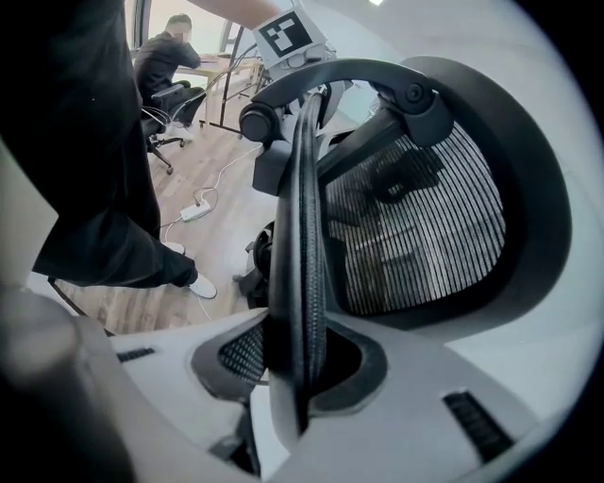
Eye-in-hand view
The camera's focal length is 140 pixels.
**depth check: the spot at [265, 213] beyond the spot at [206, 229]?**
yep

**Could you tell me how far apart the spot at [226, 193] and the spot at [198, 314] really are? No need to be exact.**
~96 cm

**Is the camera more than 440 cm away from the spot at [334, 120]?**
nope

